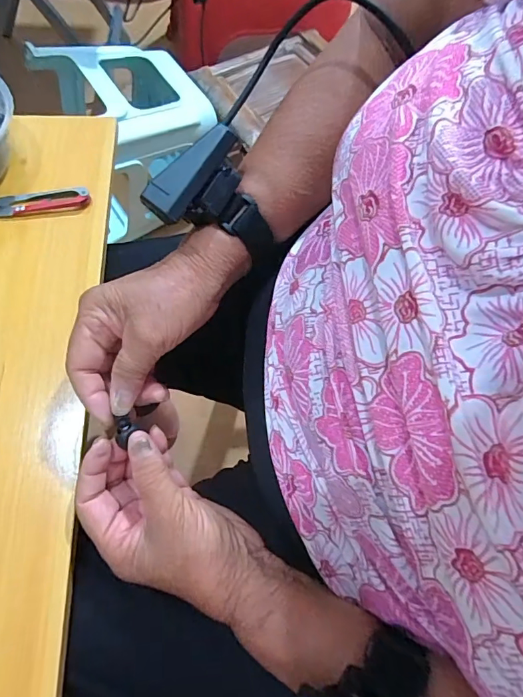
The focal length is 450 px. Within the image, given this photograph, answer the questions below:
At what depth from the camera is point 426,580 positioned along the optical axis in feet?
0.635

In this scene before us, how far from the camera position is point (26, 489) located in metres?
0.297

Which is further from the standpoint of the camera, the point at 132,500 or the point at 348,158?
the point at 132,500

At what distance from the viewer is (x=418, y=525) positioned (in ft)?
0.643

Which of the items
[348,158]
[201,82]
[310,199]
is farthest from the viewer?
[201,82]

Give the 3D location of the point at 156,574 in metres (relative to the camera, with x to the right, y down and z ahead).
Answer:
(-0.067, 0.131, 0.265)

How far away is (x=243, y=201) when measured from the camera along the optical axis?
0.298 metres

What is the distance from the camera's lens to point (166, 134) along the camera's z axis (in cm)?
74.2

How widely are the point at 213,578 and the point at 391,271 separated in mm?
192

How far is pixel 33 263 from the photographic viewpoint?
0.355 m

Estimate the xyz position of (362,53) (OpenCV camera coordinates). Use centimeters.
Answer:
(6.0, -19.4, 29.4)

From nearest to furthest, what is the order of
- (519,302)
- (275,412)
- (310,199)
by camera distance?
(519,302) < (275,412) < (310,199)

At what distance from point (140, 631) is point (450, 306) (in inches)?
10.81

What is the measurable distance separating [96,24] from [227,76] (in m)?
0.690

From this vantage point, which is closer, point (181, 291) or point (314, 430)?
point (314, 430)

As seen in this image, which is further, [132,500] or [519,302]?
[132,500]

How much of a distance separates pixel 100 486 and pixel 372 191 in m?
0.238

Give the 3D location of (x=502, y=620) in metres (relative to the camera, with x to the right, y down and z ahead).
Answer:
(0.073, 0.086, 0.163)

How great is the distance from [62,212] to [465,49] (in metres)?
0.327

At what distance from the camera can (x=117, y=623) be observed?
291 mm

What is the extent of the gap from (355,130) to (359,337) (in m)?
0.101

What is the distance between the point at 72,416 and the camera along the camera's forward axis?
320 mm

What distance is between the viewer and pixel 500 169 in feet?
0.546
